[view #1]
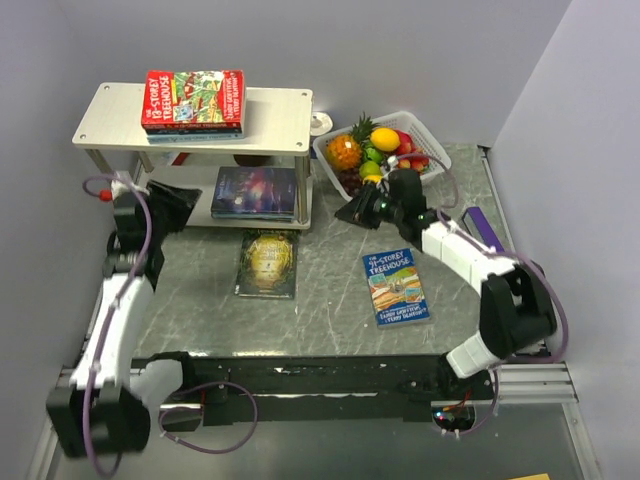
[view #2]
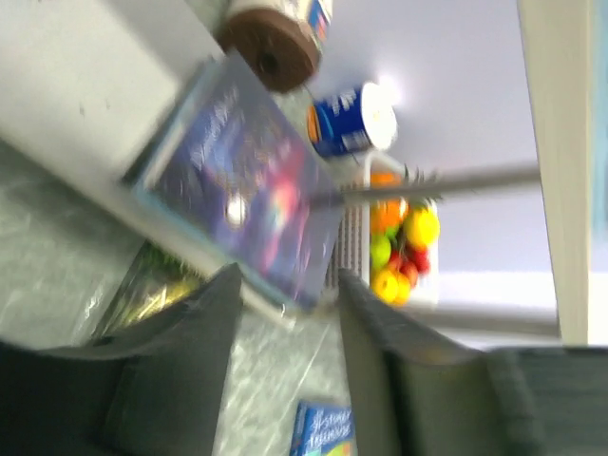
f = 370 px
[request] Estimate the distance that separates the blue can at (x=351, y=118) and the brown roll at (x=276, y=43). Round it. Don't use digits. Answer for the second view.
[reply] nineteen centimetres
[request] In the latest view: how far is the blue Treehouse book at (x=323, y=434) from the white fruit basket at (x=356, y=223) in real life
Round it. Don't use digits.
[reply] thirty-two centimetres
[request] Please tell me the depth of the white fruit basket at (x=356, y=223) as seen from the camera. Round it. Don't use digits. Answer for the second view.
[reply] fifty-four centimetres
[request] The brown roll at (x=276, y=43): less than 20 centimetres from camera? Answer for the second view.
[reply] no
